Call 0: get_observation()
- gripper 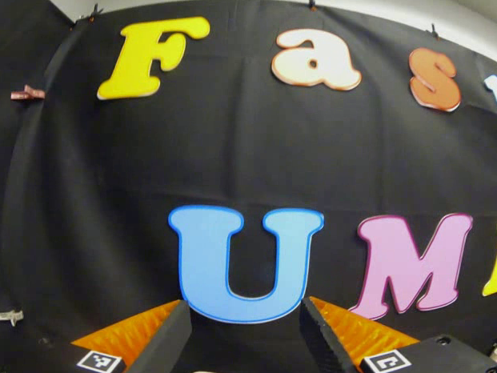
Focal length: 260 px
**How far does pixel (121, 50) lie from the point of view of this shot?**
roughly 61.0 centimetres

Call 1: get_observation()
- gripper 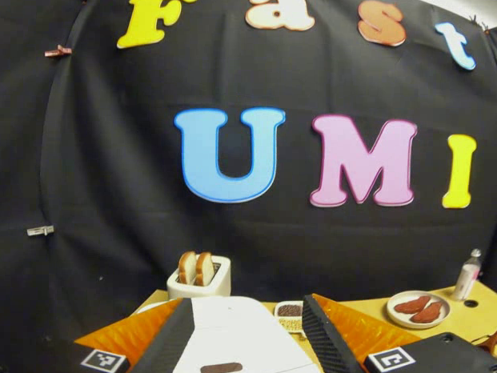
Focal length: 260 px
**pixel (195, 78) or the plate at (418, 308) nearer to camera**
the plate at (418, 308)

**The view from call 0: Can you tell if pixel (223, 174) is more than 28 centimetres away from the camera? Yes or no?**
yes

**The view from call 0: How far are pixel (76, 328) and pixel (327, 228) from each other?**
roughly 71.3 centimetres

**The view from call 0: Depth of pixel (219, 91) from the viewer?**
roughly 59.3 centimetres

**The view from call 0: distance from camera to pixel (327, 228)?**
roughly 53.2 centimetres

